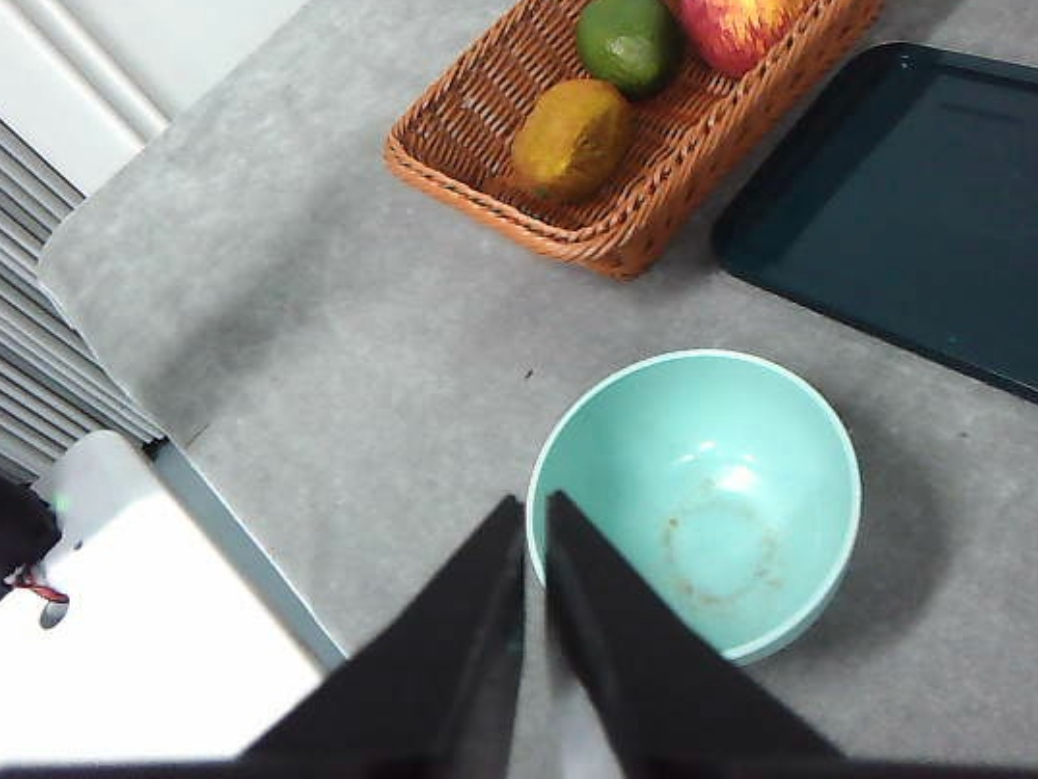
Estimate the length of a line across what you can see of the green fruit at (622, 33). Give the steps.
Real size: about 6.5 cm
Edge pixels: (590, 1), (668, 79)
Apparent size = sqrt((668 - 590)^2 + (79 - 1)^2) = 110 px
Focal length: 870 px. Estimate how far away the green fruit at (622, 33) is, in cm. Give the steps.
Depth = focal length * real size / apparent size = 870 * 6.5 / 110 = 51.4 cm
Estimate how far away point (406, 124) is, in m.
0.50
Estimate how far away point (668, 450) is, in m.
0.37
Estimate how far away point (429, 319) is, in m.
0.49
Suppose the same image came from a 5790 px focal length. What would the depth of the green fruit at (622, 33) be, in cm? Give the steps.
Depth = focal length * real size / apparent size = 5790 * 6.5 / 110 = 342.1 cm
